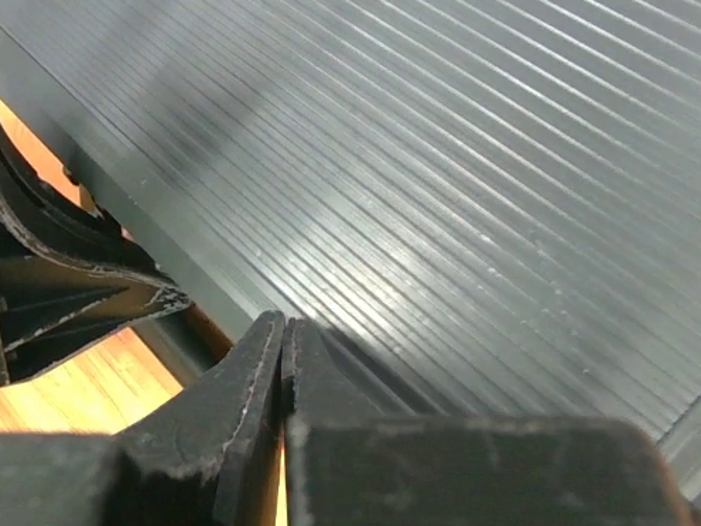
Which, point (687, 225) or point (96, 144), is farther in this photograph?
point (96, 144)

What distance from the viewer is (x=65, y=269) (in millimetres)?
197

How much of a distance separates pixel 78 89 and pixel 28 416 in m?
0.188

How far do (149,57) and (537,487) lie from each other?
18.3 cm

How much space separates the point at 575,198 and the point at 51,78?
16.6cm

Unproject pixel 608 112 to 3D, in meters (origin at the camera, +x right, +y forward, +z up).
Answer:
(0.058, 0.139, 0.034)

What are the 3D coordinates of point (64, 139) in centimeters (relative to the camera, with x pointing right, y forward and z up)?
(-9.2, 18.9, 4.0)

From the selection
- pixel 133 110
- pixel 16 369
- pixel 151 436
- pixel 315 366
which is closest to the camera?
pixel 151 436

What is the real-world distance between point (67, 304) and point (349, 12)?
0.139m

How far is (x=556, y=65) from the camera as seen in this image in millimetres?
144

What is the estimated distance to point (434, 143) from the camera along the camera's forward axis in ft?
0.495

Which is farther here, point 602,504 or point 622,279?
point 622,279

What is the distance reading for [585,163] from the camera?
13.9 cm

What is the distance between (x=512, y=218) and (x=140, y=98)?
4.58 inches

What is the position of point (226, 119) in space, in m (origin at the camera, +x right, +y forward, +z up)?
(-0.036, 0.171, 0.041)

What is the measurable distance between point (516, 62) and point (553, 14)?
14mm

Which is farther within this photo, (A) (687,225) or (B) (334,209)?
(B) (334,209)

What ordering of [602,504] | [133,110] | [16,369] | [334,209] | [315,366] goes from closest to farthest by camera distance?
[602,504]
[315,366]
[334,209]
[133,110]
[16,369]

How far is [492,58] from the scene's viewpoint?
149mm

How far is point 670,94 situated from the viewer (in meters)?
0.136

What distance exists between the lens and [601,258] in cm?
13.5

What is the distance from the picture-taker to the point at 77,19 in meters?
0.194

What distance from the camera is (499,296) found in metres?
0.141
